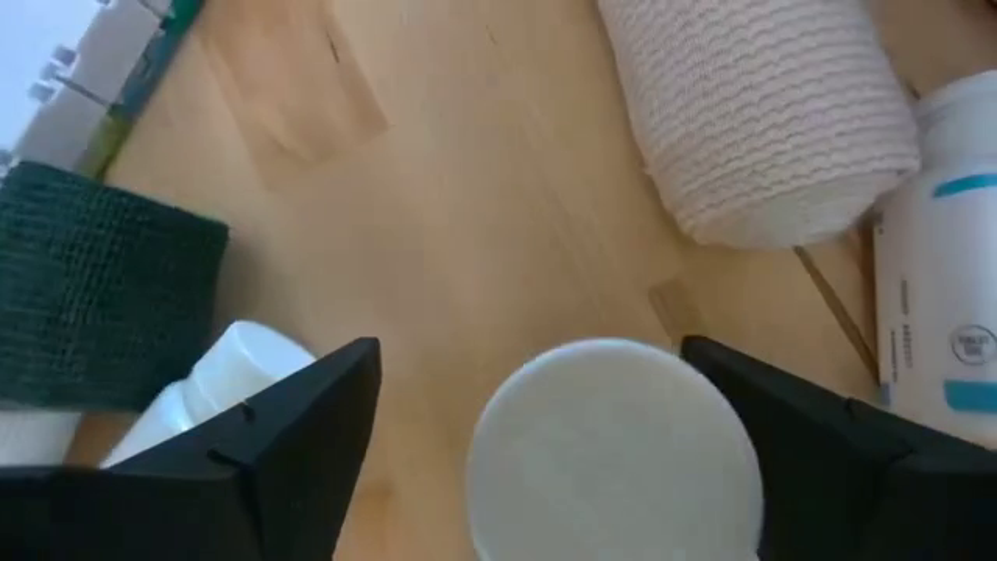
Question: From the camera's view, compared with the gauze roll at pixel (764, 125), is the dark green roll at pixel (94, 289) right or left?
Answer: Left

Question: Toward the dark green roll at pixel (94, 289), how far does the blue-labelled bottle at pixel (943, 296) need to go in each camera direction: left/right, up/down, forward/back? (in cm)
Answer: Left: 19.3 cm, then up: 0.2 cm, then forward: 0.2 cm

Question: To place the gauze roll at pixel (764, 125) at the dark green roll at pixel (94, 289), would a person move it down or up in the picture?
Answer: Down

